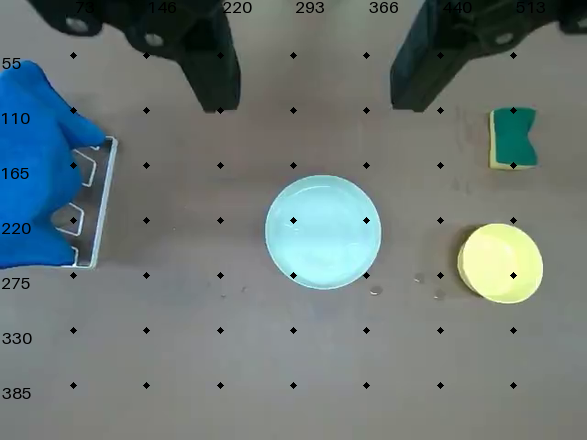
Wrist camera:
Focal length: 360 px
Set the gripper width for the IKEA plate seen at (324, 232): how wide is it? 7.3 inches
